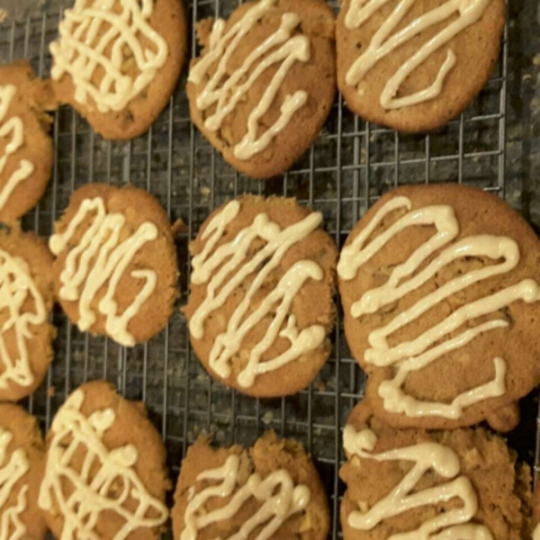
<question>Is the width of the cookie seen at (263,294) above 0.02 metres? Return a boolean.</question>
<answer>True</answer>
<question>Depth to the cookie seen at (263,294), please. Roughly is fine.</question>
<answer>Approximately 37 centimetres</answer>
